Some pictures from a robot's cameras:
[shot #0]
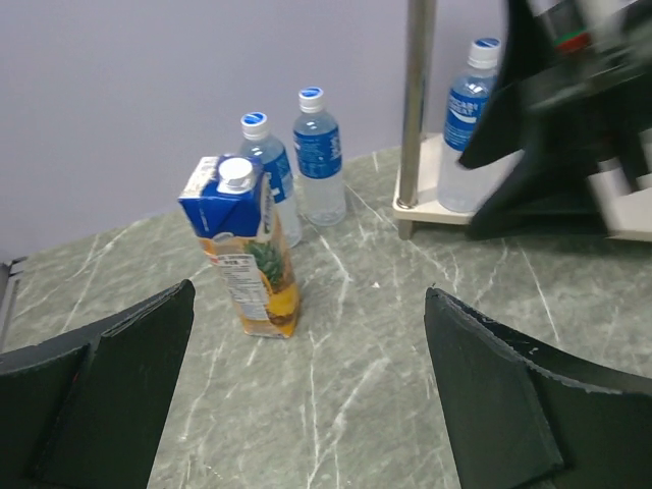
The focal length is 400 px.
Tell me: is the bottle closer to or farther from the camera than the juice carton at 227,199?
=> Farther.
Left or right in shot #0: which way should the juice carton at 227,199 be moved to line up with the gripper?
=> Right.
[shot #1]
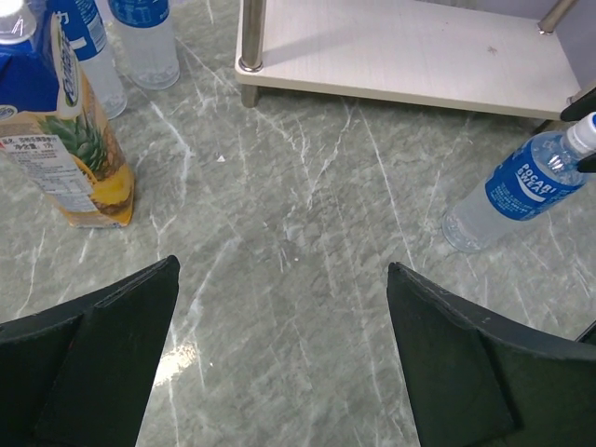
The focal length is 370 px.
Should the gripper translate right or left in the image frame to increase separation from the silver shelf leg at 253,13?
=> Right.
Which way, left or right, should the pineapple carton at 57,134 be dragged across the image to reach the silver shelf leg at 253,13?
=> Right.
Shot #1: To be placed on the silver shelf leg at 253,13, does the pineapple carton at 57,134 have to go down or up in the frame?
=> Up.
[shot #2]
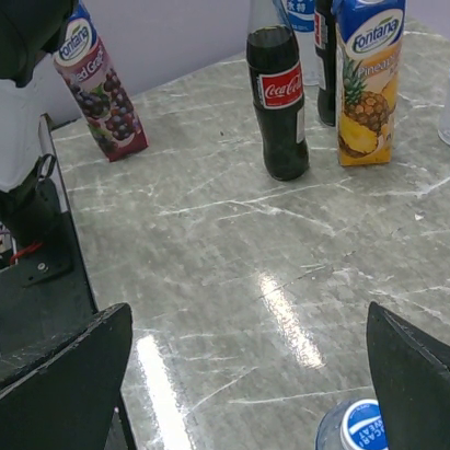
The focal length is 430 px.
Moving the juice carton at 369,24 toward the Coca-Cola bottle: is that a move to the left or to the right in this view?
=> Left.
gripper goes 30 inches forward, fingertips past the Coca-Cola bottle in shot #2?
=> Yes.
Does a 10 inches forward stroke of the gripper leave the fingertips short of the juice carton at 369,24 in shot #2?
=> Yes.
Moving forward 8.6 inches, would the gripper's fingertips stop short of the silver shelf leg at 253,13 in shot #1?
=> Yes.
